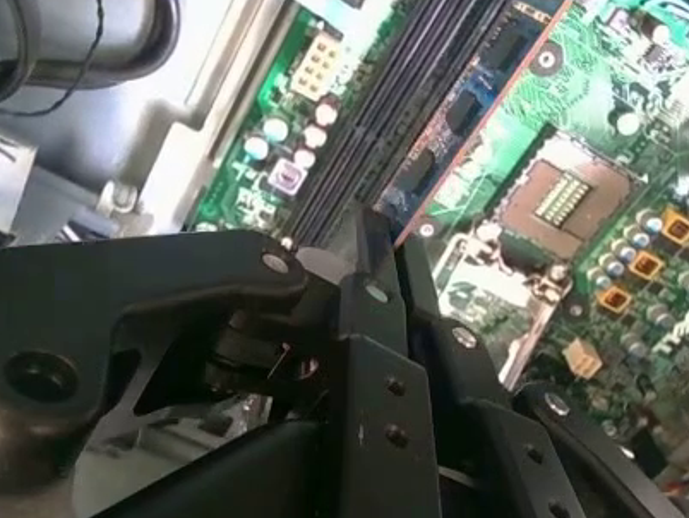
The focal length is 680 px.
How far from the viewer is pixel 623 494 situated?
0.096 meters

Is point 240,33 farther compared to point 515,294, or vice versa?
point 515,294

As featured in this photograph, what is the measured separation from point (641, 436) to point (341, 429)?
0.896 ft

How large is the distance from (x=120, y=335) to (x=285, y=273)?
0.106 ft

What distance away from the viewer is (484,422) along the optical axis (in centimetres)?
9.3

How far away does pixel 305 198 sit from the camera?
0.248 m

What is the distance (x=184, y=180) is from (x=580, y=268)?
159 mm

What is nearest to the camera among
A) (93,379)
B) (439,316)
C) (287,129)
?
(93,379)

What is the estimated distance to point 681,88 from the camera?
0.235 m

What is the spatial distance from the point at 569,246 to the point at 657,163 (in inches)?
1.71

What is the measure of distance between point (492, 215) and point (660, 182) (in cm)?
6.4

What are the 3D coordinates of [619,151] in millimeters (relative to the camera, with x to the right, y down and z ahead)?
(101, -39, 246)

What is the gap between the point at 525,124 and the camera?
0.241 meters

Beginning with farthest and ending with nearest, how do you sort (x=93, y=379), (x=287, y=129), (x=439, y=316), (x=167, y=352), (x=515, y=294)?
(x=515, y=294)
(x=287, y=129)
(x=439, y=316)
(x=167, y=352)
(x=93, y=379)

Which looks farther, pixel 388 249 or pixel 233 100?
pixel 233 100

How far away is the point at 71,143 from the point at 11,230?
0.175 feet

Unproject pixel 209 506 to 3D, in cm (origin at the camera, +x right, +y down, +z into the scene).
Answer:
(-1.4, 2.6, 7.0)

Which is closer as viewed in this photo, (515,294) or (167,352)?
(167,352)

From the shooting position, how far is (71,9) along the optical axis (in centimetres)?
23.5

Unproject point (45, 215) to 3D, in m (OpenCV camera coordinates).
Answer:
(-0.103, -0.015, 0.234)

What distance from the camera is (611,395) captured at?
0.302 metres

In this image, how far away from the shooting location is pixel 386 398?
0.287 feet

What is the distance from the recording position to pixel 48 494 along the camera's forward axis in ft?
0.223
